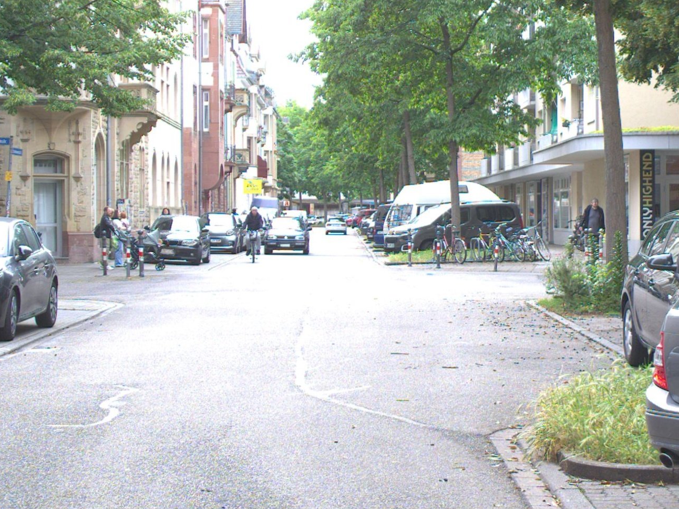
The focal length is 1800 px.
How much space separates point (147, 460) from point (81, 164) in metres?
40.9

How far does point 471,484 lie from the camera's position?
9.86 metres

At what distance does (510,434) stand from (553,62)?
41631mm

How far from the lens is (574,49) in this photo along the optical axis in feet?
169

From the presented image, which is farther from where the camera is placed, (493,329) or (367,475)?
(493,329)

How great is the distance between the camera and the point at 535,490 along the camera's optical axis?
9.66 m

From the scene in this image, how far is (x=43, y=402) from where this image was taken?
14362 millimetres

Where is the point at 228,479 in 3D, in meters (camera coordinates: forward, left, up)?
(10.10, 0.62, -1.25)

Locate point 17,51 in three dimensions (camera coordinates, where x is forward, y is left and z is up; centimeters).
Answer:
(3933, 703, 441)

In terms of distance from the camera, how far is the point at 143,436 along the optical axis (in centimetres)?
1202

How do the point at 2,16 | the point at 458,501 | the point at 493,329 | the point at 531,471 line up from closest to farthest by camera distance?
the point at 458,501 < the point at 531,471 < the point at 493,329 < the point at 2,16

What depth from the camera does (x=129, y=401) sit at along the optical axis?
14.4m

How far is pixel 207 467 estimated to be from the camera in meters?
10.7

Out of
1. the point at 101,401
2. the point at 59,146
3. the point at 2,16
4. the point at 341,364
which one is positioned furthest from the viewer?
the point at 59,146

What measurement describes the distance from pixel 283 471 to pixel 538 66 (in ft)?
135

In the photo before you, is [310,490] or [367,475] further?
[367,475]

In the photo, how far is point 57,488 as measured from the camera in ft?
32.5

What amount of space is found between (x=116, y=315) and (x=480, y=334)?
7.41 meters

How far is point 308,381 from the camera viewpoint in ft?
51.4

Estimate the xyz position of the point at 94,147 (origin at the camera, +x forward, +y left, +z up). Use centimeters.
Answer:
(5115, 695, 302)

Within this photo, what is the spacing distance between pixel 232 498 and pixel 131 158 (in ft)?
152

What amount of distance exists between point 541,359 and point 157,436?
6438mm

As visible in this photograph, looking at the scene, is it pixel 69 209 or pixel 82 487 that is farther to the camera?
pixel 69 209
